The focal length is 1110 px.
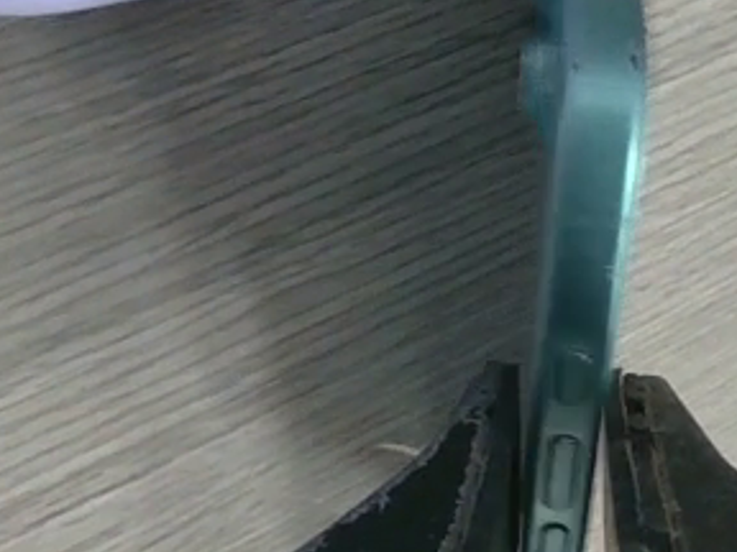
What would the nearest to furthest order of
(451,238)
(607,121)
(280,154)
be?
(607,121), (280,154), (451,238)

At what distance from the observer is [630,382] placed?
0.423ft

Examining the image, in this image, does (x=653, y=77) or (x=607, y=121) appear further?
(x=653, y=77)

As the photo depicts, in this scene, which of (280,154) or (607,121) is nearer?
(607,121)

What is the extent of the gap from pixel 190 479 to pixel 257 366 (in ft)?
0.075

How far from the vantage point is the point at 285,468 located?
194 mm

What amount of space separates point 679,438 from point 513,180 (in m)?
0.075

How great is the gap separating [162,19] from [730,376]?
0.489 feet

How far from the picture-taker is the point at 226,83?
5.80 inches

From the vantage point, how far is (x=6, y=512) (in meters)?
0.176

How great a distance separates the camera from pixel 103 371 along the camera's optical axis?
168 millimetres

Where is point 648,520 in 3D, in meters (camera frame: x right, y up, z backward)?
(0.023, -0.020, -0.087)

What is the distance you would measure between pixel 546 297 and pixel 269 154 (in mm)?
61

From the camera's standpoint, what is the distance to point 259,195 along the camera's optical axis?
0.523ft

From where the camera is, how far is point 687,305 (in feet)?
0.697

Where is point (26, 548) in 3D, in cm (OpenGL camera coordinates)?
(-5.0, -4.1, -18.1)

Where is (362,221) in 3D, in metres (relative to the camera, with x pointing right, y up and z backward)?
(0.000, 0.008, -0.169)

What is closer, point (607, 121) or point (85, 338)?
point (607, 121)

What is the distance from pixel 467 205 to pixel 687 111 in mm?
42

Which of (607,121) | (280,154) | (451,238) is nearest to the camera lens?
(607,121)

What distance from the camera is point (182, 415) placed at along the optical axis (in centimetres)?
17.8

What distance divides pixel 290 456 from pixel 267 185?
0.178 ft

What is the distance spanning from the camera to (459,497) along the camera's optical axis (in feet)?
0.312
